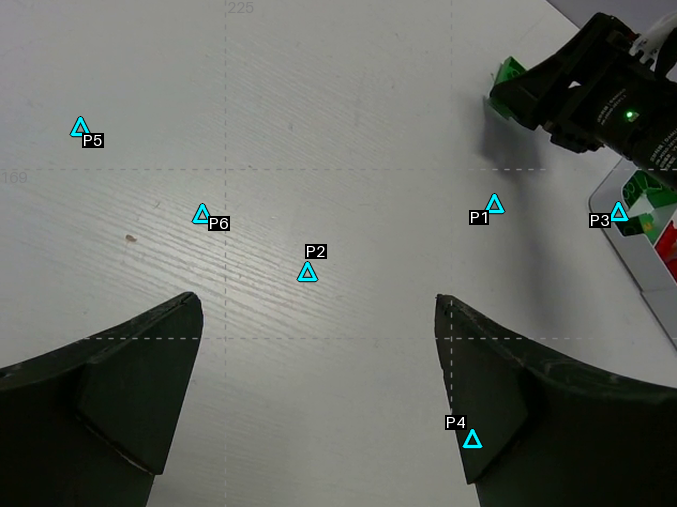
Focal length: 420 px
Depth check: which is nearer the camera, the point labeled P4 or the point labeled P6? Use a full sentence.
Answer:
In the depth comparison of the point labeled P4 and the point labeled P6, the closer one is the point labeled P4.
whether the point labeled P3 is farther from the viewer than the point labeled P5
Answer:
yep
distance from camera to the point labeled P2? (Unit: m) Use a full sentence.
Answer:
The camera's distance to the point labeled P2 comes out to 0.327 m.
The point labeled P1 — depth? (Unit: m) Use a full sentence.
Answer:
The distance between the lens and the point labeled P1 is 0.430 m.
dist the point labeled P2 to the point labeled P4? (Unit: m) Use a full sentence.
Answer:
The segment joining the point labeled P2 and the point labeled P4 has a length of 0.228 m.
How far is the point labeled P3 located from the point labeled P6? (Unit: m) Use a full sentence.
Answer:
The segment joining the point labeled P3 and the point labeled P6 has a length of 0.447 m.
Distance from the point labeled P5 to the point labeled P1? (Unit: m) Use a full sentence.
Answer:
Measured in 3D, the distance from the point labeled P1 to the point labeled P5 is 0.366 m.
